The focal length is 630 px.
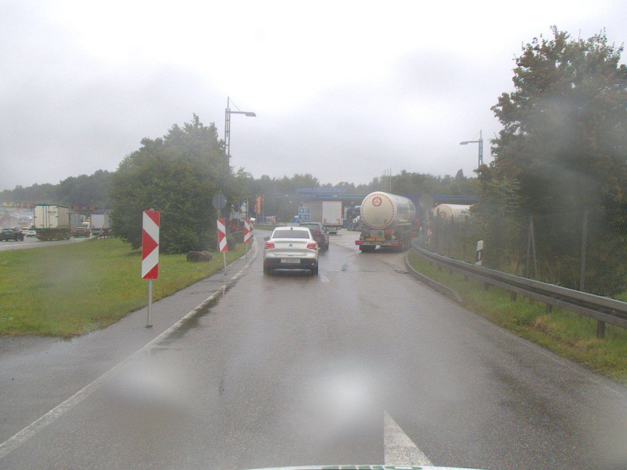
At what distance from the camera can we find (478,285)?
49.7 feet

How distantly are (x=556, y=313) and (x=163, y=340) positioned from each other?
646 cm

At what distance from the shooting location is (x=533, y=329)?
10.1m

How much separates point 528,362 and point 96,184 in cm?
646

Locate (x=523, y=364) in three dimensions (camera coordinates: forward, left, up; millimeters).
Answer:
(7451, -2504, -1472)

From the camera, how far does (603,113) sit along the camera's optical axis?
73.5 feet

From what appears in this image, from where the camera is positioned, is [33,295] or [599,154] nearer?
[33,295]

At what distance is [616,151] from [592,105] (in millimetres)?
1897

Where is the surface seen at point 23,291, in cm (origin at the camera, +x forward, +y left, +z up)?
(1353, 607, -113)

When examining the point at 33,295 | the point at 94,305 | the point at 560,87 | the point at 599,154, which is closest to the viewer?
the point at 94,305

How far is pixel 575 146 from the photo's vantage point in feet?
75.9

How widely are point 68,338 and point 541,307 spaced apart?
7.95 m

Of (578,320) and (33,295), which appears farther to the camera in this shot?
(33,295)

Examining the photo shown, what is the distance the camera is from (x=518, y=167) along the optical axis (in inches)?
933

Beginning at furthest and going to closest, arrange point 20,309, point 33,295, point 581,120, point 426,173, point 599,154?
point 426,173
point 581,120
point 599,154
point 33,295
point 20,309

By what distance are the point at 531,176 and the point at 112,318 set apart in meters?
19.2

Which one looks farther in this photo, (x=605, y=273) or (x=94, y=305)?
(x=605, y=273)

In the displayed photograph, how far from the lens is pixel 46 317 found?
31.2ft

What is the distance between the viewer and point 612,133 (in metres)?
22.6

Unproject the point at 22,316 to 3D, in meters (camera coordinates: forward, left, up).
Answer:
(9.91, 4.45, -1.19)

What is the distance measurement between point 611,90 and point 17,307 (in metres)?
21.3

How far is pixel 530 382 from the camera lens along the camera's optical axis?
21.1ft

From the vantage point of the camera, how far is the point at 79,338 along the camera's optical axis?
9212mm
